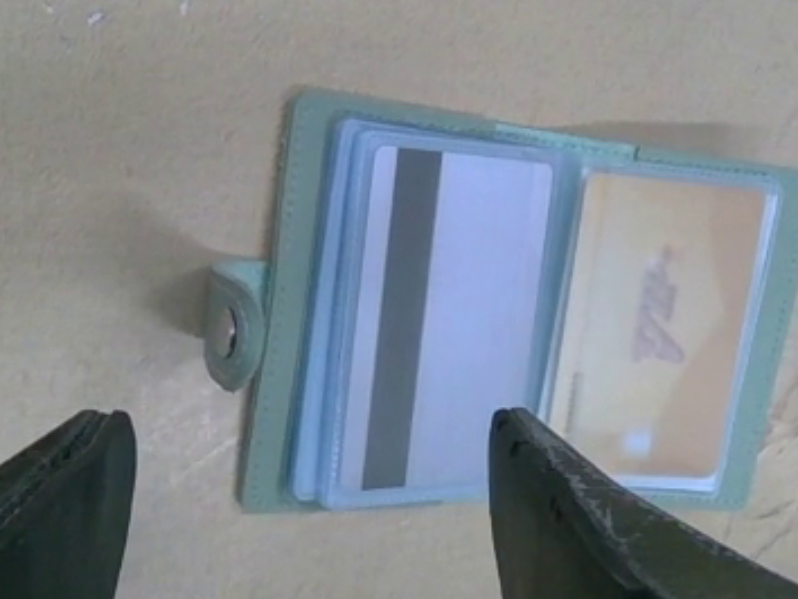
Query: Would swinging the camera right bring the tan card near <666, 260> closer to the middle of the image?
Result: yes
Query: To centre the card holder near <546, 271> in a zoomed-in view, which direction should the view window pan, left or right?
Result: right
